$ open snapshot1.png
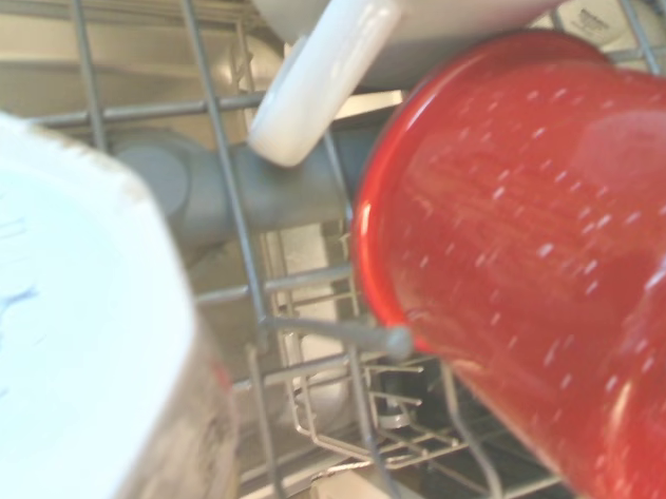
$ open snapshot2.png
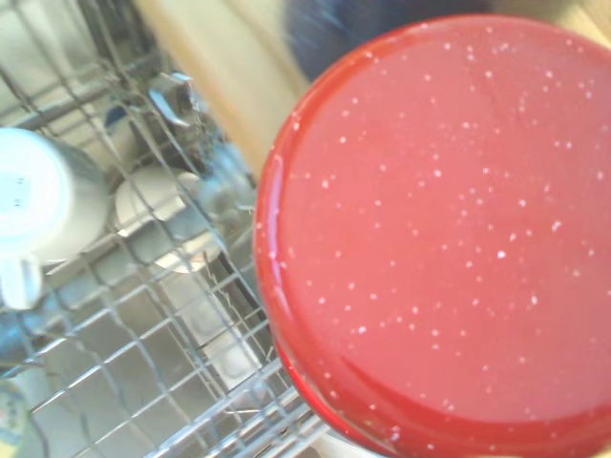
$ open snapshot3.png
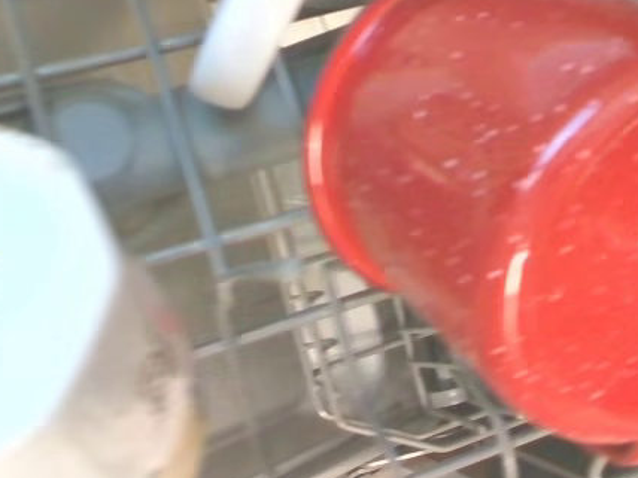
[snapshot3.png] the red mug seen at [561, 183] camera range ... 14 cm
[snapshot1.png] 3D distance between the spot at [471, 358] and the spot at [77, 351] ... 8 cm
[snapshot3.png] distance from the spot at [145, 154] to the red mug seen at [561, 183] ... 13 cm
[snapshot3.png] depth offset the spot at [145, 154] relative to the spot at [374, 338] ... -39 cm
